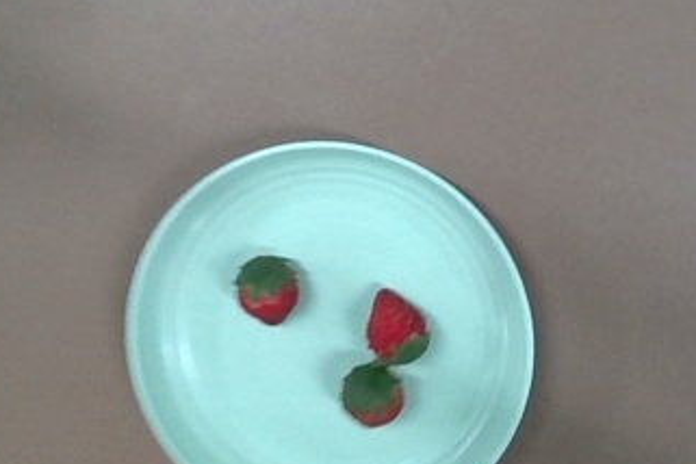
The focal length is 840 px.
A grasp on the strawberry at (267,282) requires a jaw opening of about 29 millimetres.
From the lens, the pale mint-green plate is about 439 millimetres away.
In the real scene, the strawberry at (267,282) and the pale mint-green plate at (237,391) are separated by 73 millimetres, point to point.
